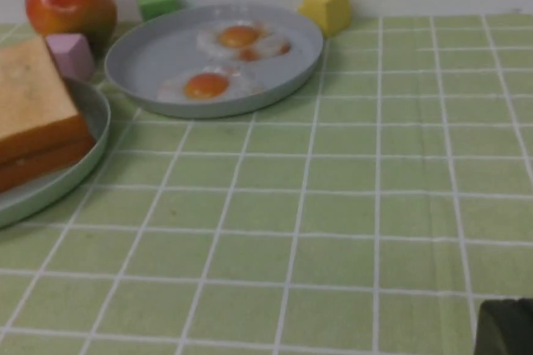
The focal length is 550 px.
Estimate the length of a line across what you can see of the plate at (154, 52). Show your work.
Physical size ≈ 18.2 cm
Opposite edges: (106, 71), (321, 51)
Apparent size = √((321 - 106)² + (71 - 51)²) = 216 px
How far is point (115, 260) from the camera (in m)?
0.325
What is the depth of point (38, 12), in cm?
48.9
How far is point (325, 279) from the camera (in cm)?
30.3
